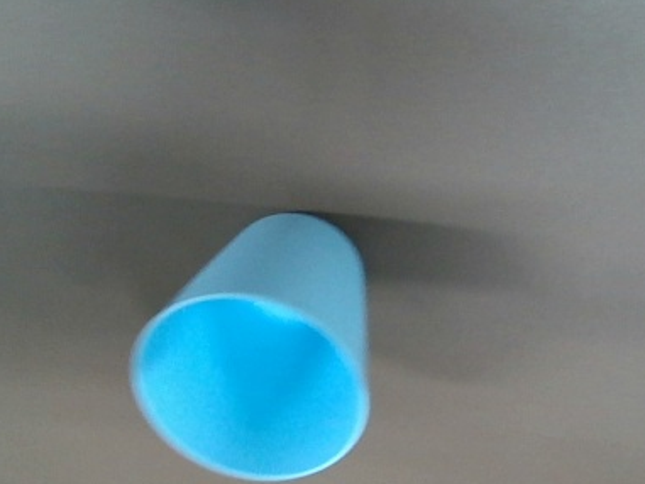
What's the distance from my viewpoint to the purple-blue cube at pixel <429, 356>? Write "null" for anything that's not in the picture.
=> null
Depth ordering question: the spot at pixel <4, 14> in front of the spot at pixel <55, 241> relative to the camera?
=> yes
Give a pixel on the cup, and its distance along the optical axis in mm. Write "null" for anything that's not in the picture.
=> <259, 361>, 272 mm
